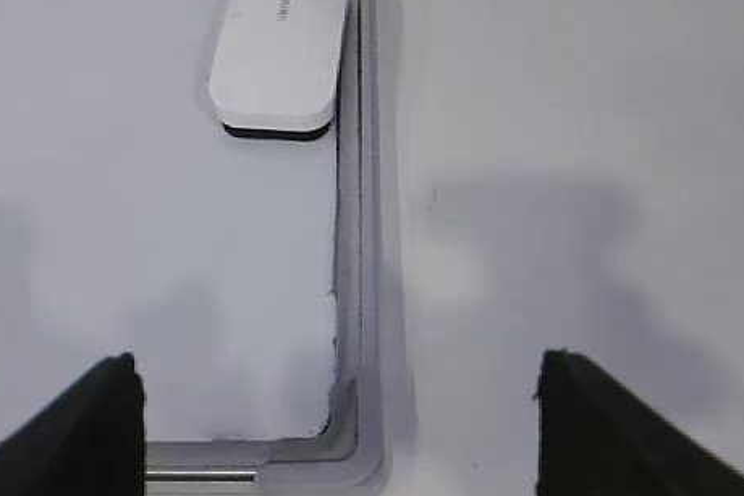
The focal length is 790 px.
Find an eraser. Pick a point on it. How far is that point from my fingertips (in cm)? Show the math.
Where the fingertips would meet: pixel (337, 403), depth: about 12.1 cm
Eraser: pixel (287, 31), depth: about 40.3 cm
Ahead = object depth - fingertip depth = 40.3 - 12.1 = 28.2 cm
Right of the fingertips: about -2.8 cm
Down from the fingertips: about -13.0 cm
Total distance = sqrt(ahead^2 + right^2 + down^2) = sqrt(28.2^2 + (-2.8)^2 + (-13.0)^2) = 31.2 cm
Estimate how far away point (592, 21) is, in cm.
43.9
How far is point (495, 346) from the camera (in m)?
0.323
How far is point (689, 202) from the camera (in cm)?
36.6
